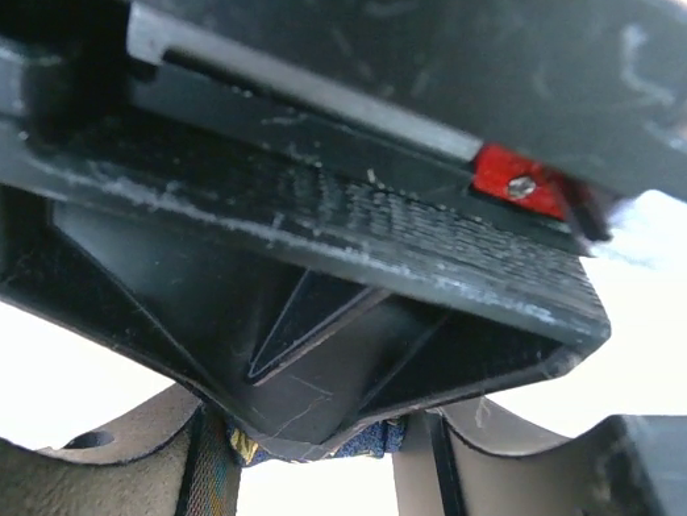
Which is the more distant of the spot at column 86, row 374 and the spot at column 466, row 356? The spot at column 86, row 374 is further.
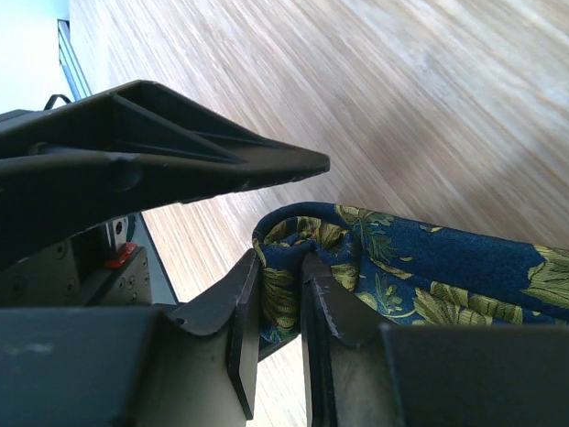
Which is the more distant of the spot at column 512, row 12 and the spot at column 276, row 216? The spot at column 276, row 216 is further.
